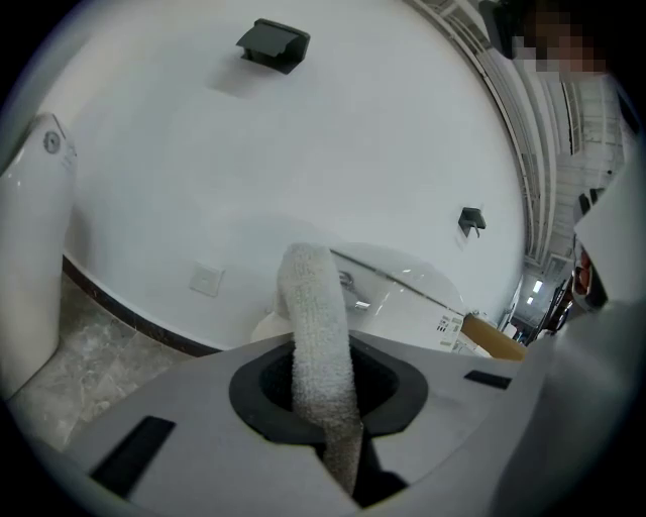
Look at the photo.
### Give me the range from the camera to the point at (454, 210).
650 millimeters

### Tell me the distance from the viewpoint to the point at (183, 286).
393 millimeters

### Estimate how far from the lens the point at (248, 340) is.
495 millimeters

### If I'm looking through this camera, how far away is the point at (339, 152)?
434 millimeters

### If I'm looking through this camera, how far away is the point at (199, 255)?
394 millimeters

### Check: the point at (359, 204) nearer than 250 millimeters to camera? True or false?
false

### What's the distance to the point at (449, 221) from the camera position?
655 millimeters

